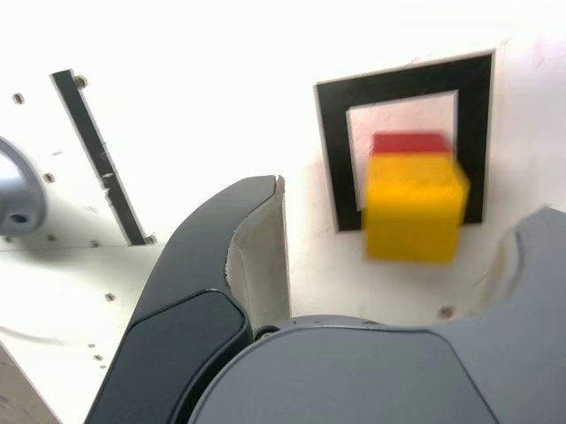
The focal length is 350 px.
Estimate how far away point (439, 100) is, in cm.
19.9
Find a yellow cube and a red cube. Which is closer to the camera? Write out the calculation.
Yellow cube: pixel (415, 208), depth ≈ 14.4 cm
Red cube: pixel (409, 143), depth ≈ 19.4 cm
Depths: 14.4 < 19.4
Closer to the camera: yellow cube
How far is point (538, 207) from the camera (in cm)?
21.4
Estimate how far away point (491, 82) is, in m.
0.19
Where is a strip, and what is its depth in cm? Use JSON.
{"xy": [98, 159], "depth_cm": 27.7}
